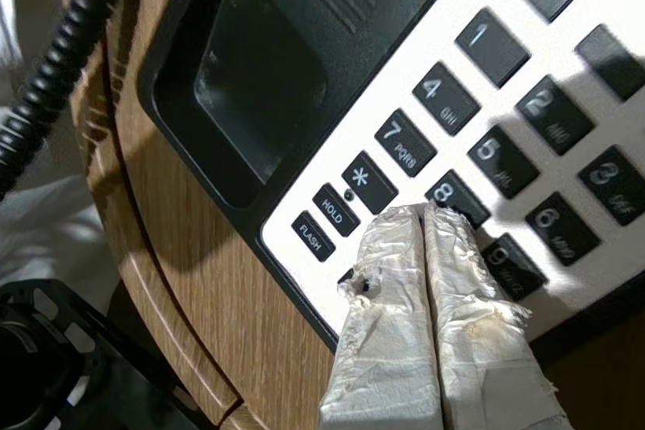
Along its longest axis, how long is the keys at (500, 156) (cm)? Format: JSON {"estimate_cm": 1.5}
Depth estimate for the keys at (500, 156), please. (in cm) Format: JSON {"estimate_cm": 11.6}
